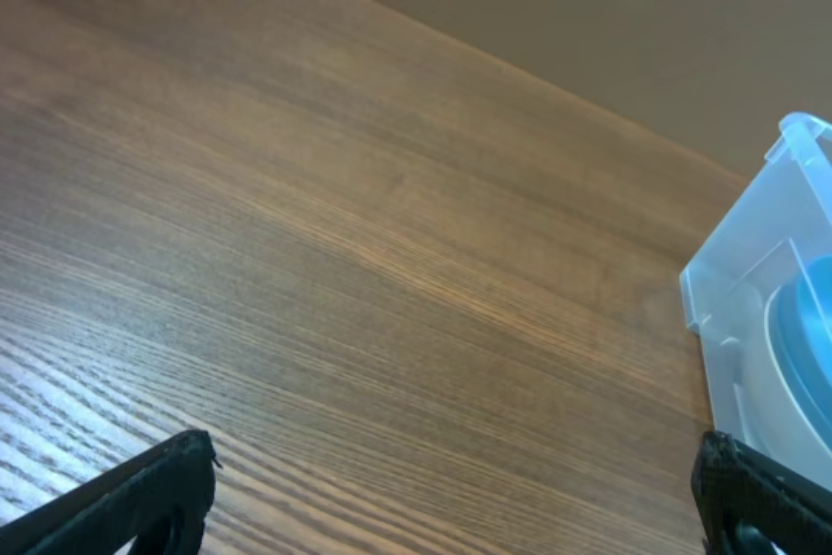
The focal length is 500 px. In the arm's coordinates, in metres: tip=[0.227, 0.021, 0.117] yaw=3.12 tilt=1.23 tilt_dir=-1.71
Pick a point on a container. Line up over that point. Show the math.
Container: pixel (817, 270)
Spot straight below the gripper: below the image
Offset right in the image ≈ 0.212 m
Offset up in the image ≈ 0.145 m
Image right, in the arm's axes = (cos(yaw), sin(yaw)) = (cos(3.12), sin(3.12)) = (-1.000, 0.022)
Image up, in the arm's axes = (-sin(yaw), cos(yaw)) = (-0.022, -1.000)
Move = offset right * image right + offset up * image up = 0.212 * (-1.000, 0.022) + 0.145 * (-0.022, -1.000) = (-0.215, -0.140) m
Target = tip + move = (0.227, 0.021) + (-0.215, -0.140) = (0.012, -0.119) m
Distance to move = sqrt((-0.215)^2 + (-0.140)^2) = 0.257 m
Lined up to begin with (within 0.02 m)? 0.257 >= 0.02, so no
